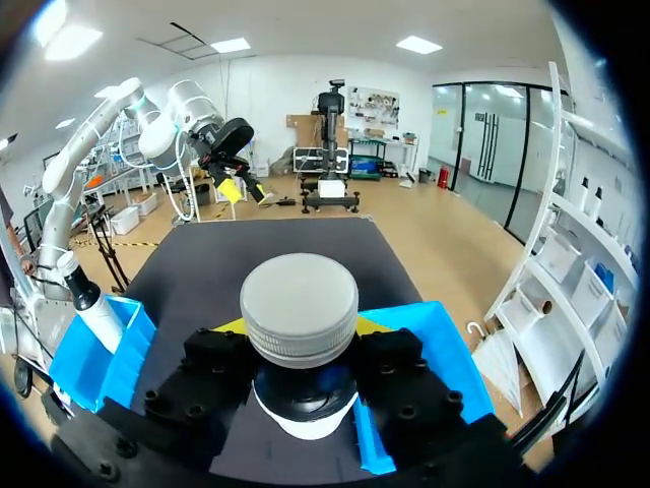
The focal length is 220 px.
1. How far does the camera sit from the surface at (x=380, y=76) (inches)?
Approximately 129.7 inches.
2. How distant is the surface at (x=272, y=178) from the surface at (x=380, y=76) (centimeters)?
305.8 centimeters
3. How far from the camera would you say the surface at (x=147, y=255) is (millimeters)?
Around 1659 millimeters.
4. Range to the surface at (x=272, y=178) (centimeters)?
It's 371.2 centimeters away.
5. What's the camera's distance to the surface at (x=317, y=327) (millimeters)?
61 millimeters, roughly.
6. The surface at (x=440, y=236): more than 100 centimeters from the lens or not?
Yep
